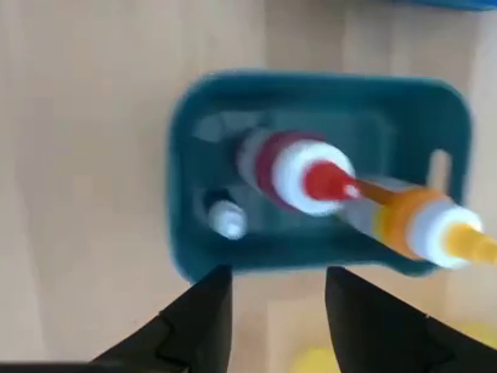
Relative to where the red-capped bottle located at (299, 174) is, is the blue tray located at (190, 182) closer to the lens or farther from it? farther
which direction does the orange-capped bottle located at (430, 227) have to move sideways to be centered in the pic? left
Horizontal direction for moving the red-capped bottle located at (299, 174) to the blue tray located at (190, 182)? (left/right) left
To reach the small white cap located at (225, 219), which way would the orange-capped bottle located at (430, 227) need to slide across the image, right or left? left
